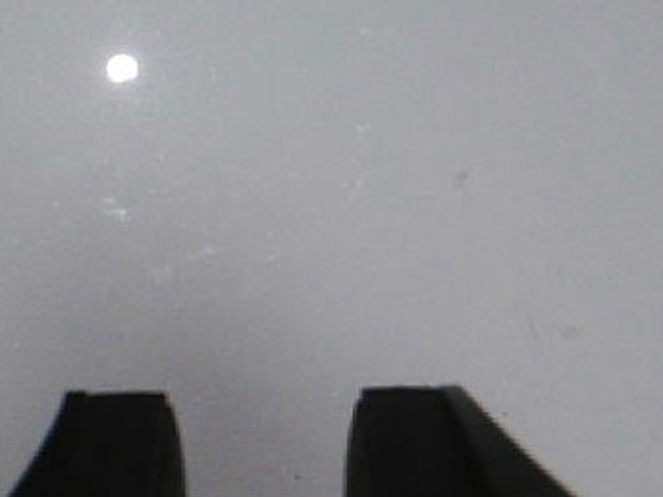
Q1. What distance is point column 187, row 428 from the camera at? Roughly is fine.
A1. I'd say 29 cm.

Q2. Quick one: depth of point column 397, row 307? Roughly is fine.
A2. About 32 cm from the camera.

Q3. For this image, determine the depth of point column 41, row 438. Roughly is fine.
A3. Roughly 29 cm from the viewpoint.

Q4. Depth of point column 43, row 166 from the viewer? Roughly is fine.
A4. About 32 cm from the camera.

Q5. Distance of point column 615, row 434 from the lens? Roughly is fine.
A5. Somewhere near 31 cm.

